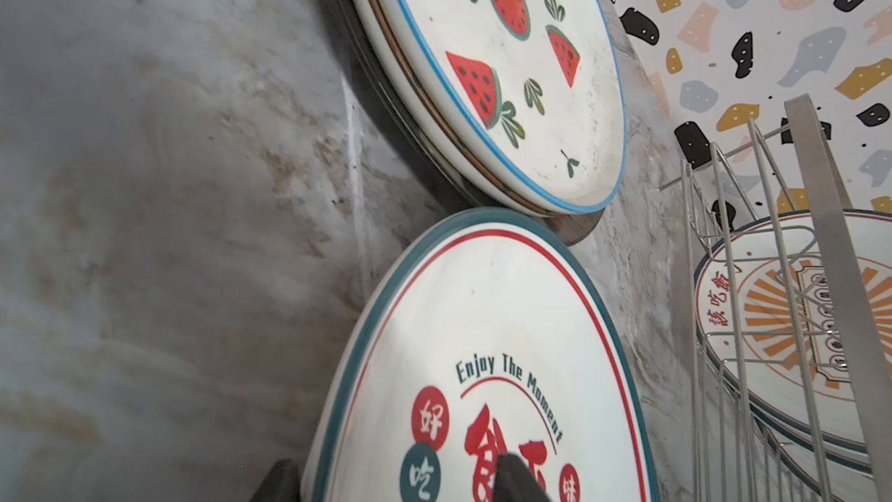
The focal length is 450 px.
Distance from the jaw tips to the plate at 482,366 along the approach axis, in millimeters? Approx. 56 mm.
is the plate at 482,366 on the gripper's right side Yes.
